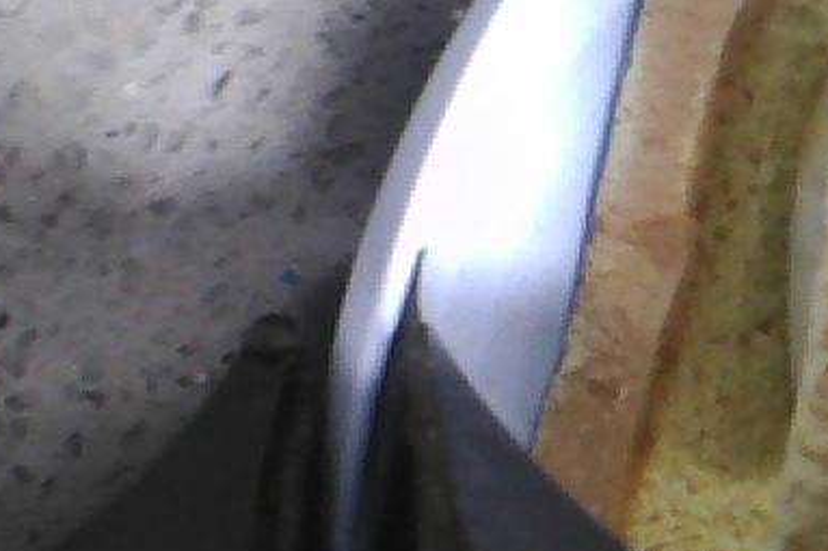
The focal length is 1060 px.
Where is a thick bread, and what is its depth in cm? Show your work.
Position in the image: (738, 31)
Opposite edges: (595, 213), (785, 246)
Apparent size = sqrt((785 - 595)**2 + (246 - 213)**2) = 193 px
Physical size ~ 2.5 cm
Distance = focal length * physical size / apparent size = 1060 * 2.5 / 193 = 13.7 cm
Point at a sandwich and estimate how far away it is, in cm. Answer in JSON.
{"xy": [701, 407], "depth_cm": 14.0}
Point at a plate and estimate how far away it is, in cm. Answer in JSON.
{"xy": [493, 169], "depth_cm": 14.1}
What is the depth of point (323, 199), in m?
0.140
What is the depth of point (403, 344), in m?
0.105
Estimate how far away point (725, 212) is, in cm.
14.1
